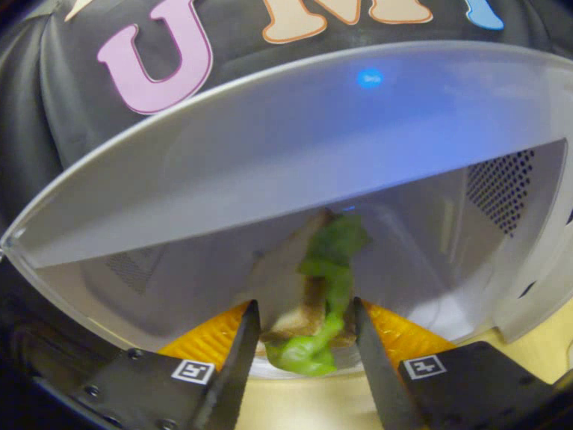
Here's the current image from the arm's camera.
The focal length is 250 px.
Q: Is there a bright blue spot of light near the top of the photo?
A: Yes, there is.
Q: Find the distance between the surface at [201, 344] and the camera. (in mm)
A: 85
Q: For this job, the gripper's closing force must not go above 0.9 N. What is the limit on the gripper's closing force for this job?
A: The closing force limit is 0.9 N.
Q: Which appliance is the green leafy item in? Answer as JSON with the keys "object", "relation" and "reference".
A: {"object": "green leafy item", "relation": "in", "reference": "microwave"}
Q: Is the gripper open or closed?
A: The gripper is open, with a gap between its two fingers.
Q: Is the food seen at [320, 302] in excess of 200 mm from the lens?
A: no
